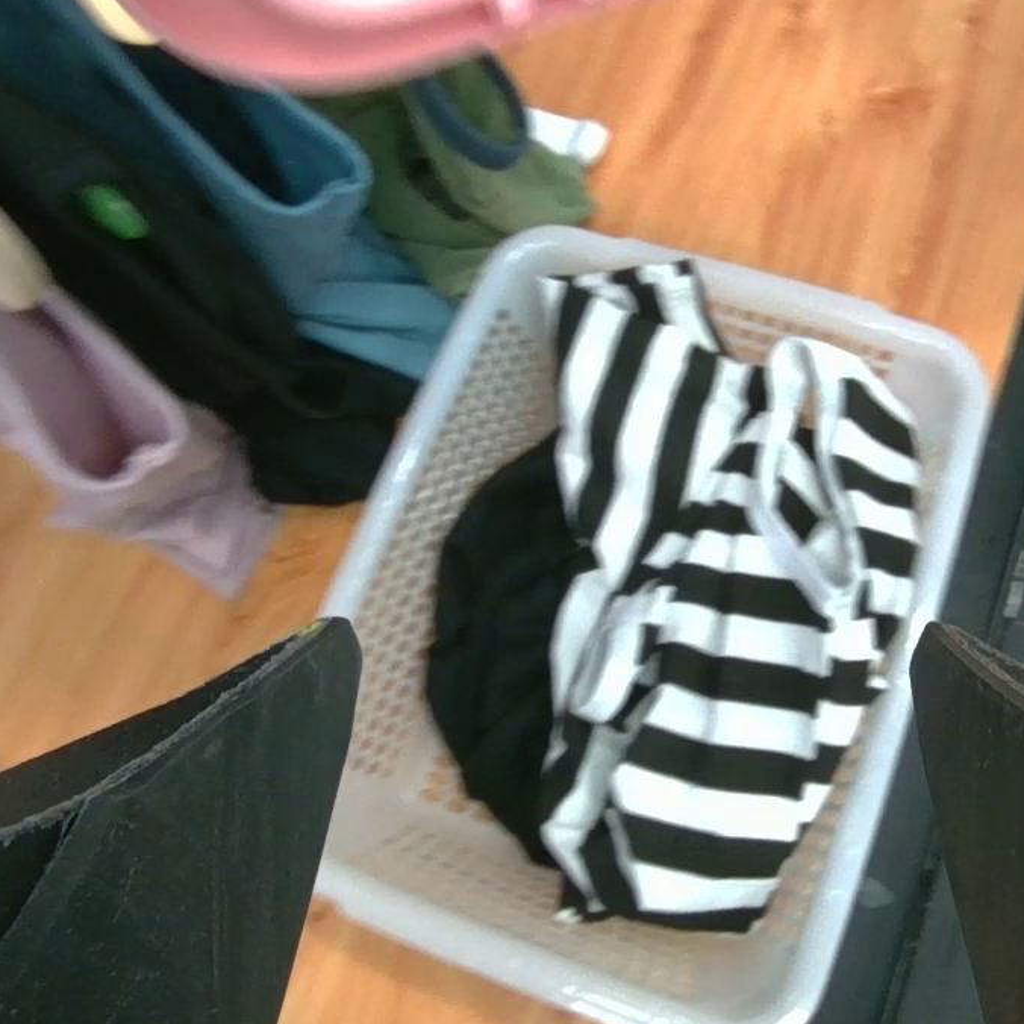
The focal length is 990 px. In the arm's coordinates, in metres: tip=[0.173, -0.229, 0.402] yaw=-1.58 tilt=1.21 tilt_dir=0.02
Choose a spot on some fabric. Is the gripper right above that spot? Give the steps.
Fabric: at (738, 511)
Going straight down, the gripper lands at: (681, 795)
Error right in the image ≈ 0.027 m
Error up in the image ≈ 0.130 m
Image right, in the arm's axes = (cos(yaw), sin(yaw)) = (cos(-1.58), sin(-1.58)) = (-0.009, -1.000)
Image up, in the arm's axes = (-sin(yaw), cos(yaw)) = (1.000, -0.009)
Move = error right * image right + error up * image up = 0.027 * (-0.009, -1.000) + 0.130 * (1.000, -0.009) = (0.130, -0.028) m
Target = tip + move = (0.173, -0.229) + (0.130, -0.028) = (0.303, -0.257) m
Distance to move = sqrt(0.130^2 + (-0.028)^2) = 0.133 m
Lined up (within 0.02 m)? 0.133 >= 0.02, so no
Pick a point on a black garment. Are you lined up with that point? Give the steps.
Black garment: at (509, 556)
Going straight down, the gripper lands at: (681, 795)
Error right in the image ≈ -0.093 m
Error up in the image ≈ 0.125 m
Image right, in the arm's axes = (cos(yaw), sin(yaw)) = (cos(-1.58), sin(-1.58)) = (-0.009, -1.000)
Image up, in the arm's axes = (-sin(yaw), cos(yaw)) = (1.000, -0.009)
Move = error right * image right + error up * image up = -0.093 * (-0.009, -1.000) + 0.125 * (1.000, -0.009) = (0.126, 0.092) m
Target = tip + move = (0.173, -0.229) + (0.126, 0.092) = (0.299, -0.137) m
Distance to move = sqrt(0.126^2 + 0.092^2) = 0.156 m
Lined up (within 0.02 m)? 0.156 >= 0.02, so no
